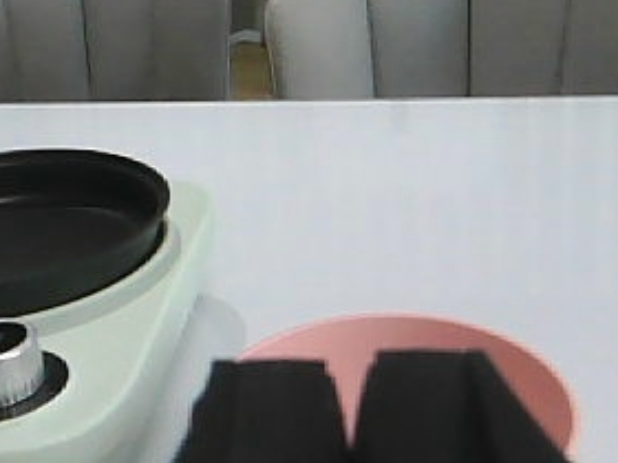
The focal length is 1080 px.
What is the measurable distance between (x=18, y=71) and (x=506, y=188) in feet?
4.098

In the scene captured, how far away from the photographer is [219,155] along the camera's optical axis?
0.803 metres

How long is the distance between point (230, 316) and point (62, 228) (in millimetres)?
97

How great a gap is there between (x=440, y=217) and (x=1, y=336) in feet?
1.122

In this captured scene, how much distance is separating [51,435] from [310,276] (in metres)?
0.250

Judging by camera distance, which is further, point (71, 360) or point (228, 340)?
point (228, 340)

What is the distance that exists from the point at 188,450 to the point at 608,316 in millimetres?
487

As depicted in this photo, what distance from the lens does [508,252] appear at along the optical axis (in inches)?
24.85

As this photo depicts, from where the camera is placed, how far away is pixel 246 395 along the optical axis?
0.355 feet

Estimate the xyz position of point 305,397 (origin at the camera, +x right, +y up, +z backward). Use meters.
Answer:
(0.000, -0.016, -0.108)

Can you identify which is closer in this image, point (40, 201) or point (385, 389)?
point (385, 389)

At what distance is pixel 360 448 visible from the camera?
4.02 inches

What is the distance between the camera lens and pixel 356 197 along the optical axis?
0.719 meters

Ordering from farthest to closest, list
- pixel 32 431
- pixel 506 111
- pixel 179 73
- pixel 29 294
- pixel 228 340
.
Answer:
pixel 179 73
pixel 506 111
pixel 228 340
pixel 29 294
pixel 32 431

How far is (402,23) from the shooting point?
1.339m

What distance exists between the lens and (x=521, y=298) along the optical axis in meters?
0.576

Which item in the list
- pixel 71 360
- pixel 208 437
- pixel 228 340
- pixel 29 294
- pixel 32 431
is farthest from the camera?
pixel 228 340

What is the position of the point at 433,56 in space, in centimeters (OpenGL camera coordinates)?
(15.7, 22.1, -135.2)

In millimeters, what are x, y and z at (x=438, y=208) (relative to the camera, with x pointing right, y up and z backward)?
(83, 15, -693)

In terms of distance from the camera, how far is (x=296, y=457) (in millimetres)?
98

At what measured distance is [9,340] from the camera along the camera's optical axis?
0.401m

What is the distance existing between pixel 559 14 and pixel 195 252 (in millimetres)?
886

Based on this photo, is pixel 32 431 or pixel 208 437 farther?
pixel 32 431
